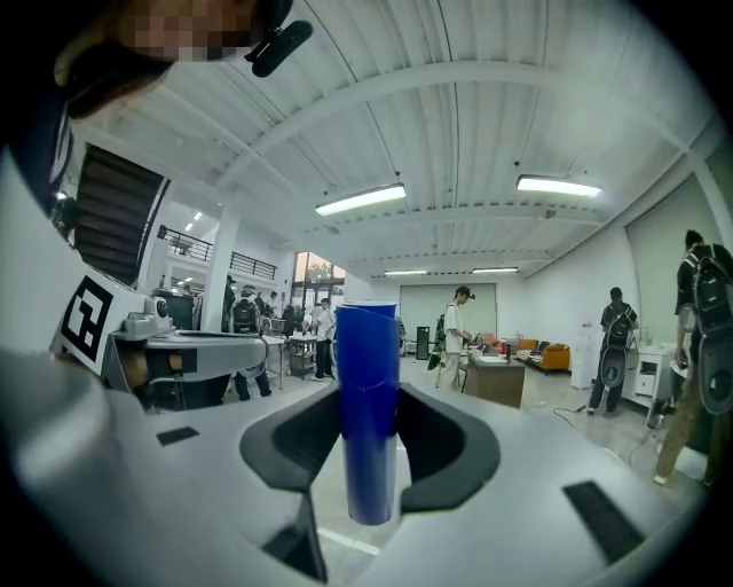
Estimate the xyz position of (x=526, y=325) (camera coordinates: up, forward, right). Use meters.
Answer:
(-0.845, 4.454, 5.056)

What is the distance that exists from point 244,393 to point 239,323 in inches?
34.79

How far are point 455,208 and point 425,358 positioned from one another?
15.001 feet

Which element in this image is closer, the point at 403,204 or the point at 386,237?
the point at 403,204

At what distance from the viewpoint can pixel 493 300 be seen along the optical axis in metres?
5.097

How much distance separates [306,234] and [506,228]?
4.163 metres

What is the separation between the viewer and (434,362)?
2382 mm

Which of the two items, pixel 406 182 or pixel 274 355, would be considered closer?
pixel 406 182

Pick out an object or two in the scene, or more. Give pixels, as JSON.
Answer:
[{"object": "blue bottle", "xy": [370, 390]}]

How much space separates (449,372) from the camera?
216.4 cm

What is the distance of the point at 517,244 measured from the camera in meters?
3.300

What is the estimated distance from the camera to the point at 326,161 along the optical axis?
5.675 feet

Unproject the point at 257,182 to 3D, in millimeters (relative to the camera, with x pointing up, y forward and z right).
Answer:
(1674, 1971, -1624)

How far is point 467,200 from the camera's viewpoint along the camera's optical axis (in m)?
2.200

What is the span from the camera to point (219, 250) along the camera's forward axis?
1867 mm

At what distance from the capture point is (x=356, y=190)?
7.427 feet

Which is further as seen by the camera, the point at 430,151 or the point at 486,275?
the point at 486,275

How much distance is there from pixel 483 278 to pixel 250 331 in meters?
6.149
